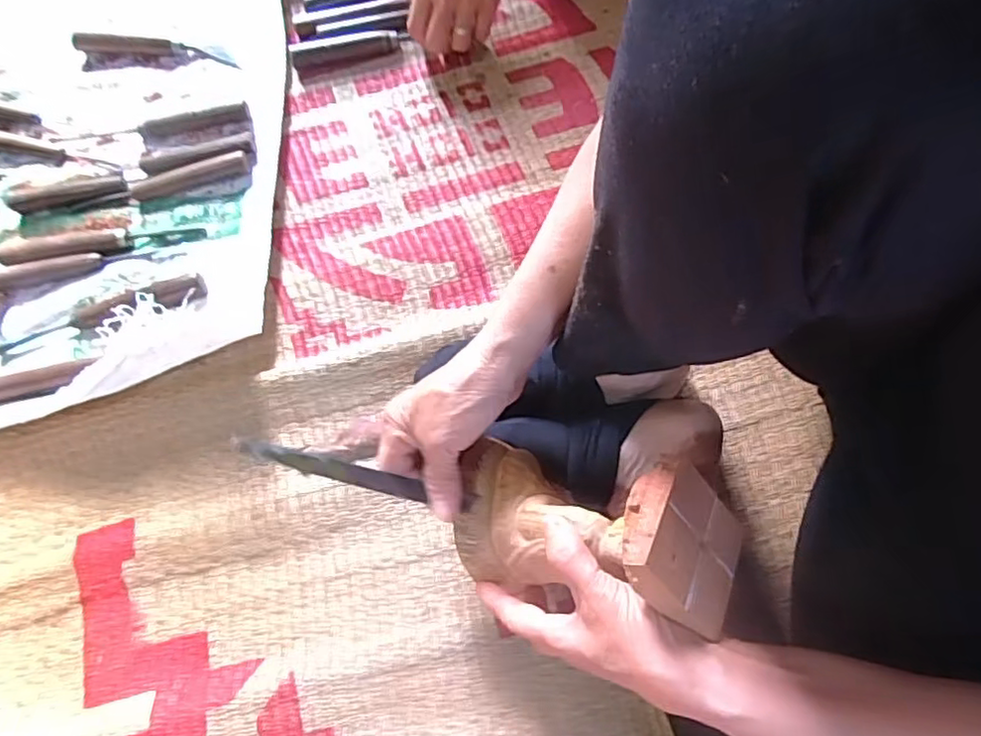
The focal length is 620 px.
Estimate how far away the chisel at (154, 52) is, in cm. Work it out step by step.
Edges: (73, 47), (225, 51)
Physical size parallel to the image plane ≈ 15.1 cm
Apparent size = sqrt((225 - 73)^2 + (51 - 47)^2) = 152 px
Depth = focal length * physical size / apparent size = 620 * 15.1 / 152 = 61.6 cm
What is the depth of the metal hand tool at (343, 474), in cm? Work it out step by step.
Edges: (235, 441), (424, 490)
Physical size parallel to the image plane ≈ 12.6 cm
Apparent size = sqrt((424 - 235)^2 + (490 - 441)^2) = 195 px
Depth = focal length * physical size / apparent size = 620 * 12.6 / 195 = 40.1 cm
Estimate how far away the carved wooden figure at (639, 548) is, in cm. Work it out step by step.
Edges: (464, 508), (738, 557)
Physical size parallel to the image plane ≈ 17.0 cm
Apparent size = sqrt((738 - 464)^2 + (557 - 508)^2) = 278 px
Depth = focal length * physical size / apparent size = 620 * 17.0 / 278 = 37.9 cm
